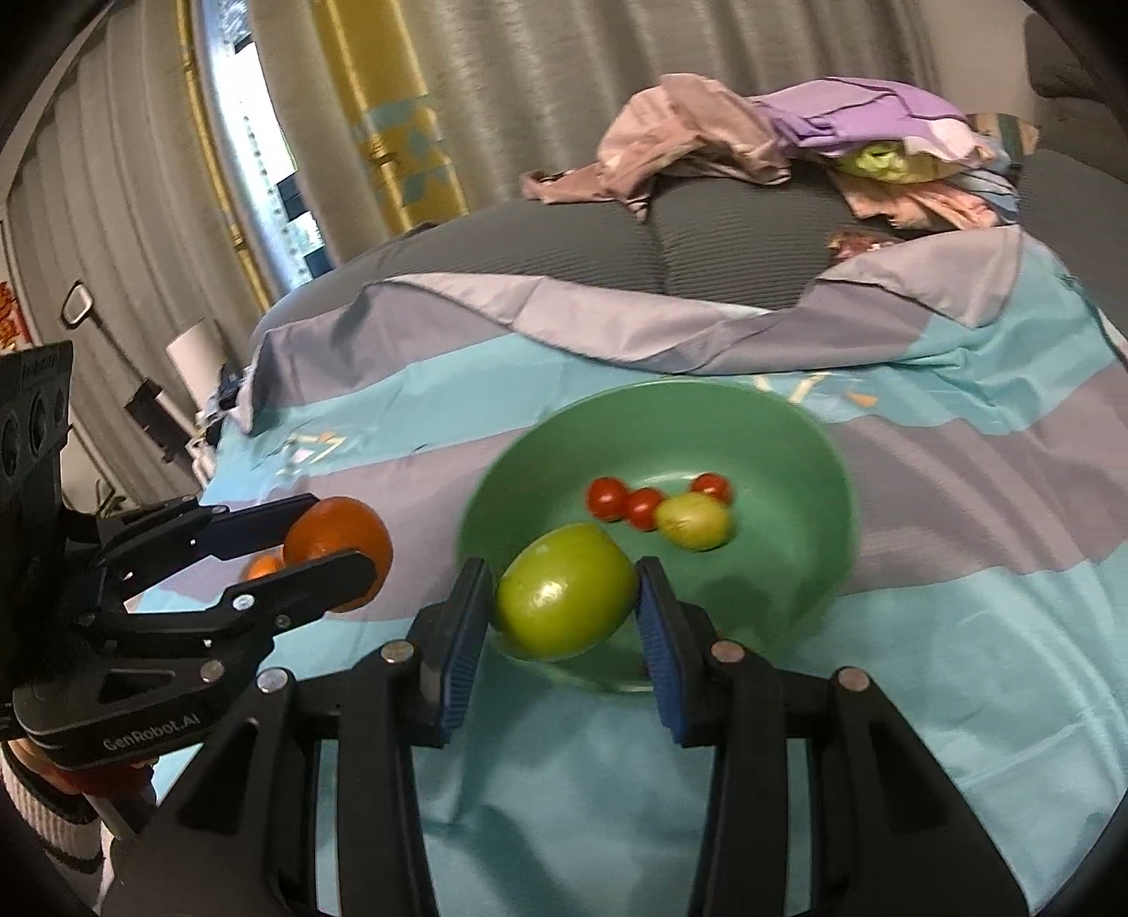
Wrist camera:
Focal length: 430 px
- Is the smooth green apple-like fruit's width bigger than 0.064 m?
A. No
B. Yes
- A.
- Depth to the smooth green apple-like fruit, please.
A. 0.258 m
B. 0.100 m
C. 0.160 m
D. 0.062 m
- B.
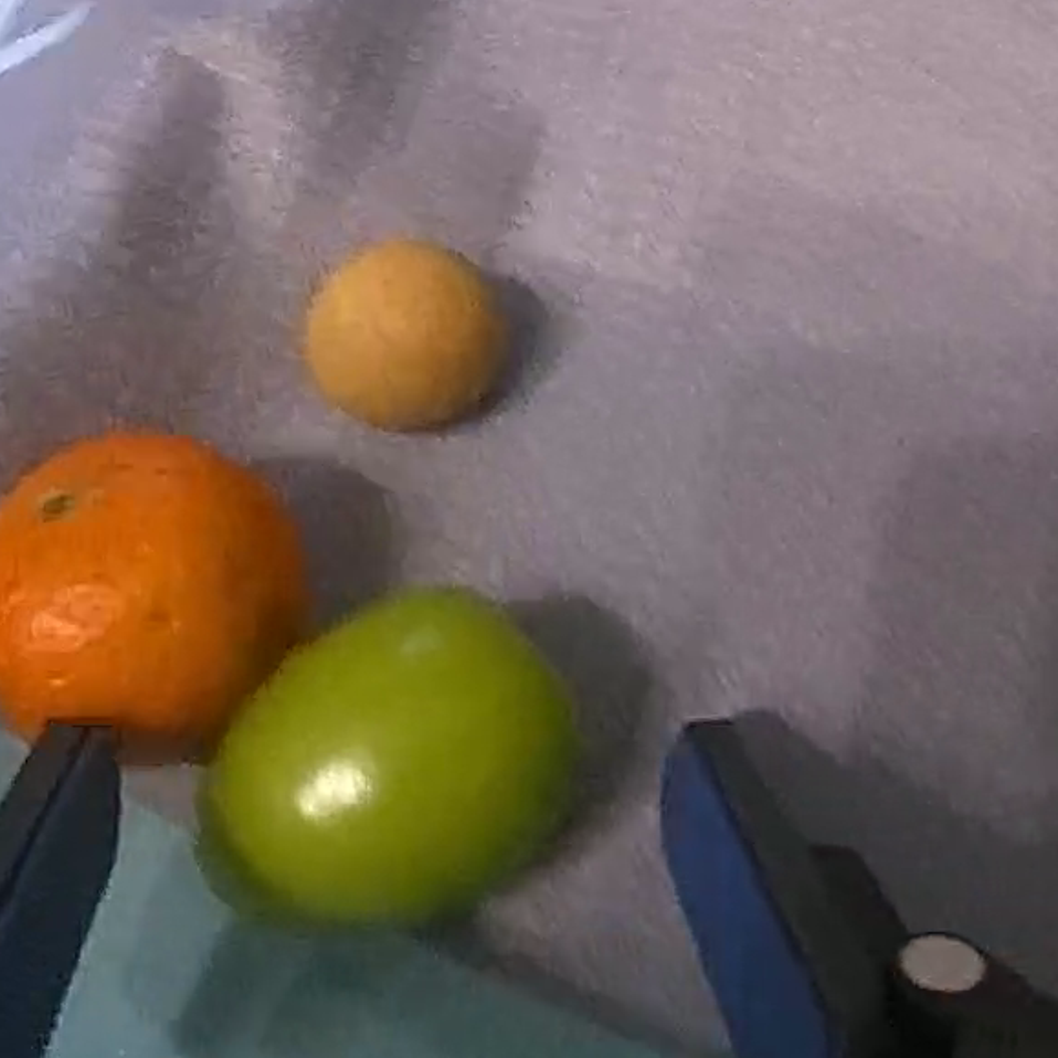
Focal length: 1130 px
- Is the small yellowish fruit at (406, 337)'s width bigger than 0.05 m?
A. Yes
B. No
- B.
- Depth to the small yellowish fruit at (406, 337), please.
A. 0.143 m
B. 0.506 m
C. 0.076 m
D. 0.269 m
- A.
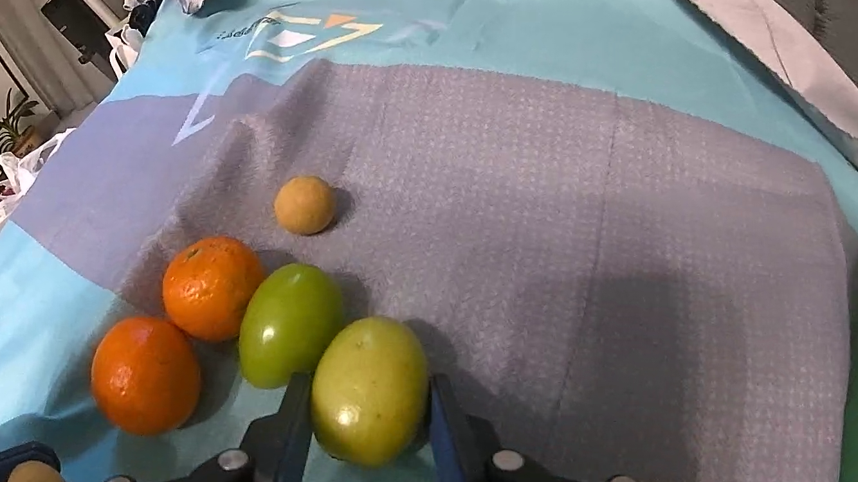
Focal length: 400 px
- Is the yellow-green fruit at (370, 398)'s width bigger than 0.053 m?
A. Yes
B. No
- B.
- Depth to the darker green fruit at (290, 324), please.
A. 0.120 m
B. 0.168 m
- A.
